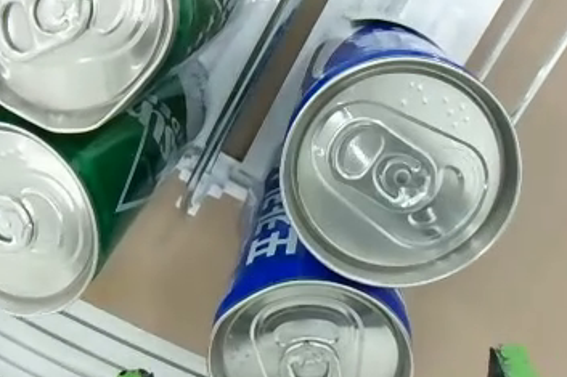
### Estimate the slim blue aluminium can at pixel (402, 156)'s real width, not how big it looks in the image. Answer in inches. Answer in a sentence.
The physical width of the slim blue aluminium can at pixel (402, 156) comes out to 2.0 inches.

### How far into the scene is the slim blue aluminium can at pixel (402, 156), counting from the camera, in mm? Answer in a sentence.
The range from the camera to the slim blue aluminium can at pixel (402, 156) is 118 millimetres.

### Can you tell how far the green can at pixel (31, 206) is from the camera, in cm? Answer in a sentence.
The camera is separated from the green can at pixel (31, 206) by 12.1 centimetres.

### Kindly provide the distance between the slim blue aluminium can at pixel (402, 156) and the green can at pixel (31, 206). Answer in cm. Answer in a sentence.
Taking depth into account, the slim blue aluminium can at pixel (402, 156) and the green can at pixel (31, 206) are 8.5 centimetres apart.

